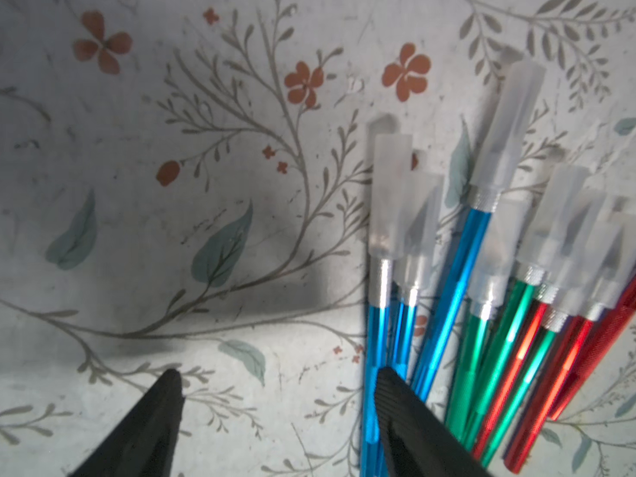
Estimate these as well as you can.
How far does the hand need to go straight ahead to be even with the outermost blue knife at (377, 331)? 2.2 centimeters
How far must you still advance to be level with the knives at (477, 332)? 2.9 centimeters
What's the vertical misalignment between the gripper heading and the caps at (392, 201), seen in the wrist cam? up by 4.6 centimeters
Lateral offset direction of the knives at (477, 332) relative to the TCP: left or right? right
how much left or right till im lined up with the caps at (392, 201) right by 4.1 centimeters
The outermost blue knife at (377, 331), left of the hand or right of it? right
